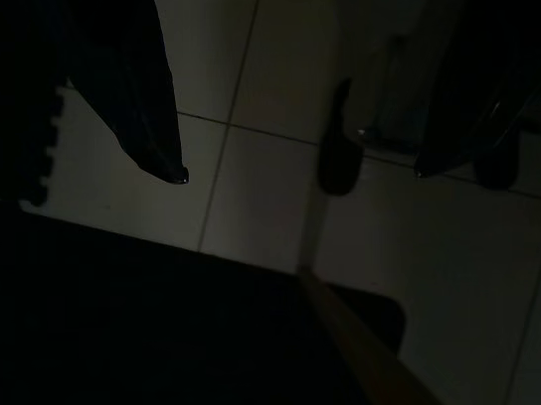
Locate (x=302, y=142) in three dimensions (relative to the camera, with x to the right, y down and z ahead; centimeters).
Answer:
(5.7, -10.7, 70.7)

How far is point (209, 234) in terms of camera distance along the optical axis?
0.715 m

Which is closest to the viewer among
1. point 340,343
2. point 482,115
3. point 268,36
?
point 482,115

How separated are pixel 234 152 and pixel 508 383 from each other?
26.68 inches

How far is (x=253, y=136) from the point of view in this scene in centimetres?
71.0

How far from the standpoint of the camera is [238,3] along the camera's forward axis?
27.49 inches

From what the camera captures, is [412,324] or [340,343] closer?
[340,343]

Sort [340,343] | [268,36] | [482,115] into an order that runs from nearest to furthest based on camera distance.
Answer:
[482,115] < [340,343] < [268,36]

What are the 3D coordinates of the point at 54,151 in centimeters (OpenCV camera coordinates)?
(-40.0, -9.5, 72.3)

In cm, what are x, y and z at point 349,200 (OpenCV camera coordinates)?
(14.2, -0.4, 71.1)

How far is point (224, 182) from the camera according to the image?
28.07 inches

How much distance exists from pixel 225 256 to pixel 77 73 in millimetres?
654

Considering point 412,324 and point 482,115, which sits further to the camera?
point 412,324

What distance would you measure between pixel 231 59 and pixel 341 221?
350 mm

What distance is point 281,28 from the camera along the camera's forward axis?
0.697 metres

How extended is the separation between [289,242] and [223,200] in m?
0.144

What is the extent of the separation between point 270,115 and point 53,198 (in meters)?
0.429

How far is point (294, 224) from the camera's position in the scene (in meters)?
0.709

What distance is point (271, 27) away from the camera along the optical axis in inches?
27.48

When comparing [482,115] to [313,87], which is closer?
[482,115]

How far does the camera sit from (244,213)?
2.343 feet

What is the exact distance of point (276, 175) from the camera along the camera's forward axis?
2.333ft

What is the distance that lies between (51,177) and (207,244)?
31.7cm
